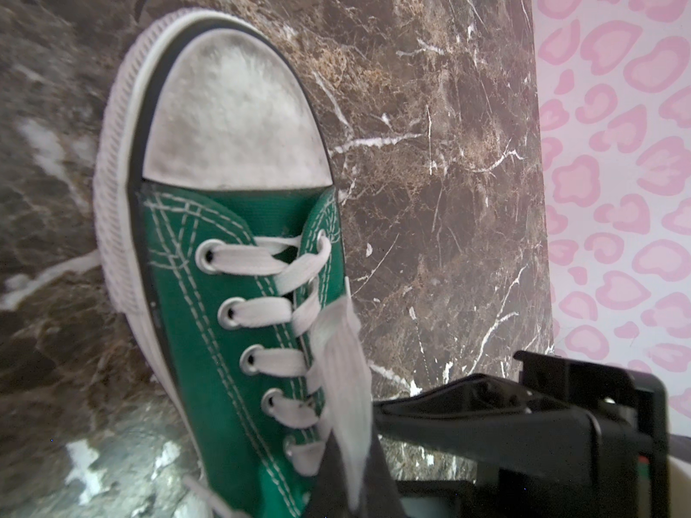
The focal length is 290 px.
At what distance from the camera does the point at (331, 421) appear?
8.3 centimetres
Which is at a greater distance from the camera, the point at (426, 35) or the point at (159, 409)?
the point at (426, 35)
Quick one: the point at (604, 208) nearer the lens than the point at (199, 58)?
no
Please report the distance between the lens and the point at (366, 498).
6.0 centimetres
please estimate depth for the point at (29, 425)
8.8 centimetres
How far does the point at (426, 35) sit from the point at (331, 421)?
29.0 centimetres
